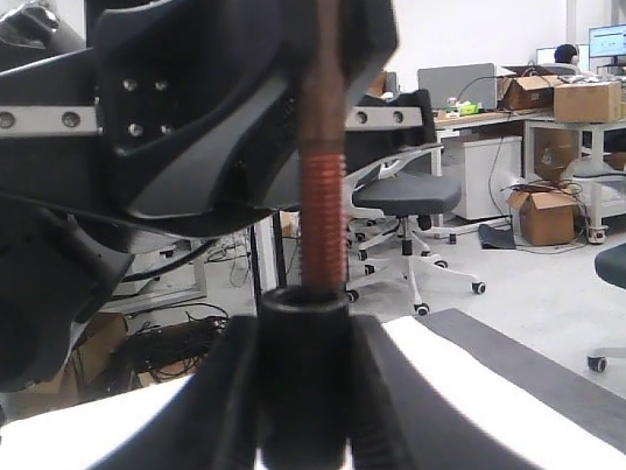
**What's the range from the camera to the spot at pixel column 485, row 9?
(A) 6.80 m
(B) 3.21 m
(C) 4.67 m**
C

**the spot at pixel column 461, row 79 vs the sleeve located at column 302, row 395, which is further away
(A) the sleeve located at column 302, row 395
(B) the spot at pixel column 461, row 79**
B

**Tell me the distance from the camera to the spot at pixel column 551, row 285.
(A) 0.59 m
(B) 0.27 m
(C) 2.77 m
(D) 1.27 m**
C

